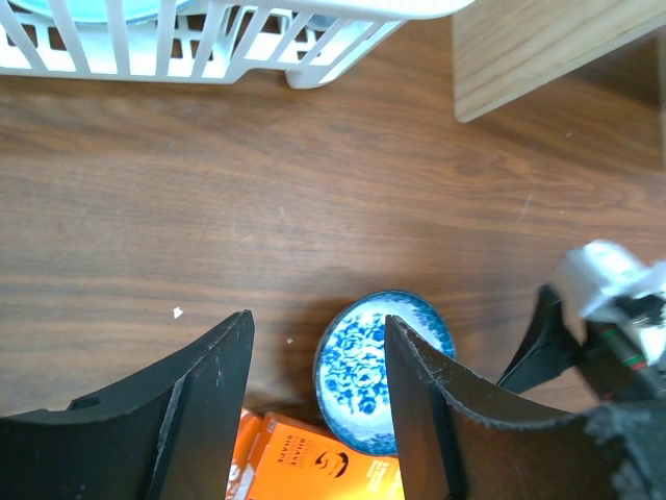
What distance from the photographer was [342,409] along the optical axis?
315 millimetres

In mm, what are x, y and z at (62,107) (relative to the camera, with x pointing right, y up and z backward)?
(-183, 96, -265)

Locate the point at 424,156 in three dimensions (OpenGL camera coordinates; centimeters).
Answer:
(8.1, 9.3, -39.0)

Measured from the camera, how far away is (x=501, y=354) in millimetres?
417

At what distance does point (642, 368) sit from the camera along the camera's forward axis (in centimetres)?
24.6

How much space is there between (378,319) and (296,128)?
0.171m

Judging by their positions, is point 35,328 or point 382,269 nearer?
point 35,328

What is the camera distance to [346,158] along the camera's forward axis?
354 mm

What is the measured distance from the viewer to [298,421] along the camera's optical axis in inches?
11.45

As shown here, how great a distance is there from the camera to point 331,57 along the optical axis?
271mm

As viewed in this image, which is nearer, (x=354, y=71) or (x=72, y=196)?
(x=72, y=196)

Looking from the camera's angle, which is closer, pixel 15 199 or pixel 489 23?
pixel 15 199

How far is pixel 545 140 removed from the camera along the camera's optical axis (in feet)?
1.533

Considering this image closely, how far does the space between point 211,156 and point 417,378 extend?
26.4 centimetres

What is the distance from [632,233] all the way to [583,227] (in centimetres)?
10.1

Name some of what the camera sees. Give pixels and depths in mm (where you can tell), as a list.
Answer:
- blue patterned bowl [380,365]
- white slotted basket [209,31]: 210 mm
- orange packs [312,464]: 274 mm

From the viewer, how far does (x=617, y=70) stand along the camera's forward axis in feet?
1.766

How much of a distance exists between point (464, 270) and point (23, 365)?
0.359m
